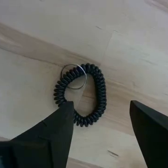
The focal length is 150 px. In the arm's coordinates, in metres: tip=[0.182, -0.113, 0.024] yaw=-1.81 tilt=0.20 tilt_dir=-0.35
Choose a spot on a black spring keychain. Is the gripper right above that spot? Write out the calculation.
Black spring keychain: pixel (81, 95)
Spot straight below the gripper: (101, 97)
Error right in the image ≈ -0.019 m
Error up in the image ≈ 0.002 m
Image right, in the arm's axes = (cos(yaw), sin(yaw)) = (cos(-1.81), sin(-1.81)) = (-0.237, -0.972)
Image up, in the arm's axes = (-sin(yaw), cos(yaw)) = (0.972, -0.237)
Move = error right × image right + error up × image up = -0.019 × (-0.237, -0.972) + 0.002 × (0.972, -0.237) = (0.006, 0.018) m
Target = tip + move = (0.182, -0.113) + (0.006, 0.018) = (0.188, -0.095) m
Distance to move = √(0.006² + 0.018²) = 0.019 m
Lined up (within 0.02 m)? 0.019 < 0.02, so yes
